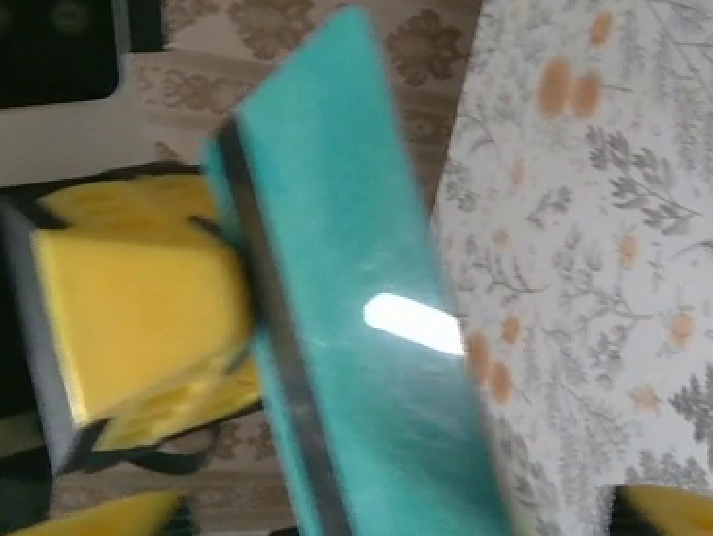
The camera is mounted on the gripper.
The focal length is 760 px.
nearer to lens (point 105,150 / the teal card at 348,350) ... the teal card at 348,350
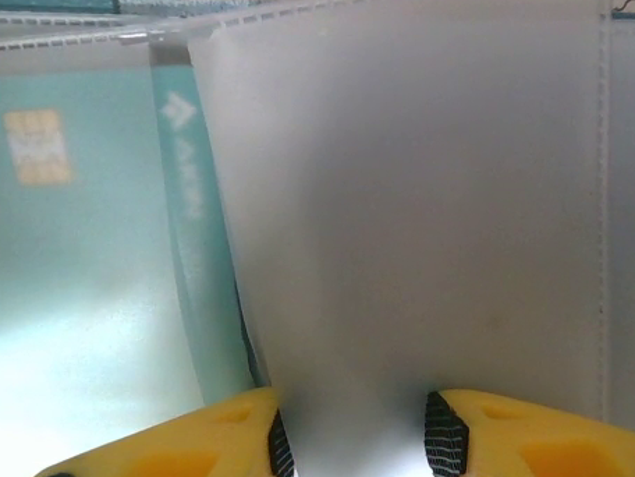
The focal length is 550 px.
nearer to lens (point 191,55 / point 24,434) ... point 191,55
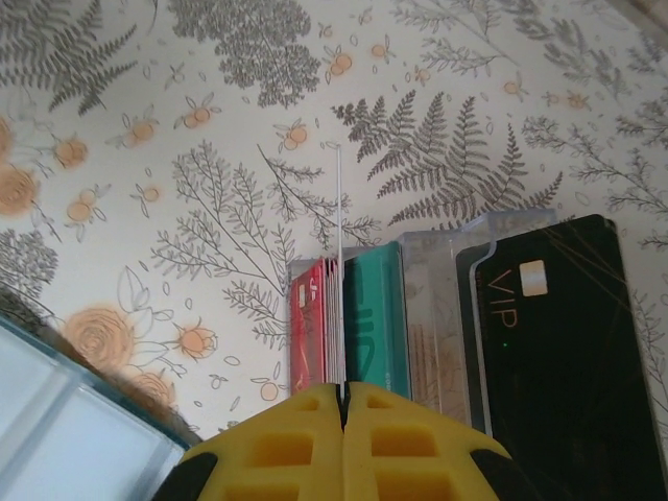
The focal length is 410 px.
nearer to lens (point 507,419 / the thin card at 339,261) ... point 507,419
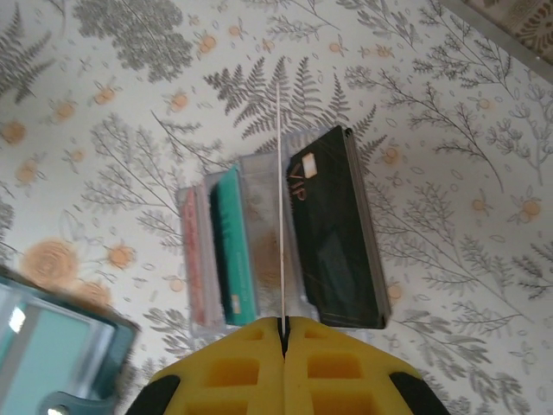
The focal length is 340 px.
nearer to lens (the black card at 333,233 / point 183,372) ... point 183,372
